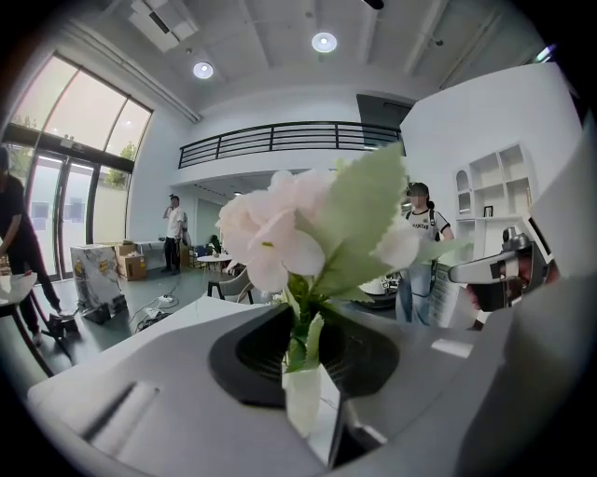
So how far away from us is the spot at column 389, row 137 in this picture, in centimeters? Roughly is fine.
~273 cm
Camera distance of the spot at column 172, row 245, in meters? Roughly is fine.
~2.94 m
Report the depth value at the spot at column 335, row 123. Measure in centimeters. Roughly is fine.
~286 cm
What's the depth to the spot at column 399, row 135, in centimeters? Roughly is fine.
~266 cm
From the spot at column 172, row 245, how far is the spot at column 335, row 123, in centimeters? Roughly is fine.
~516 cm
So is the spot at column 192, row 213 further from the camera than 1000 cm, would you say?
no
